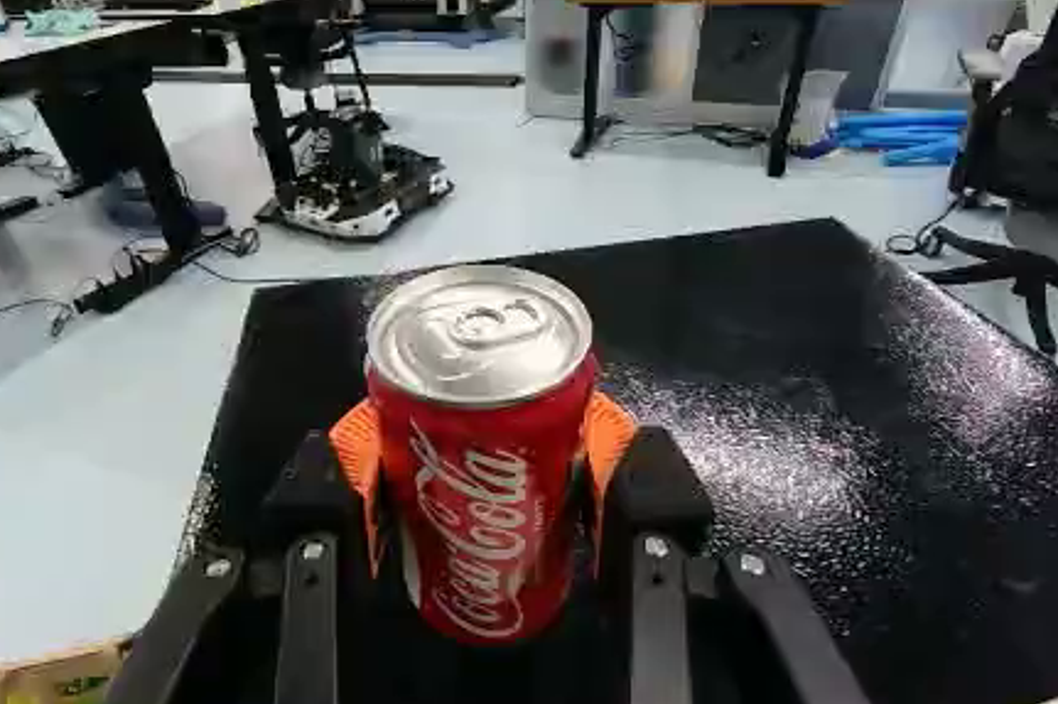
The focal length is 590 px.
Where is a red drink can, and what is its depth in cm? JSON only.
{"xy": [482, 518], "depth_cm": 15.1}
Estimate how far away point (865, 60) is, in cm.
267.2
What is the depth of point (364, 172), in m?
2.213
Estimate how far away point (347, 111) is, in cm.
215.4
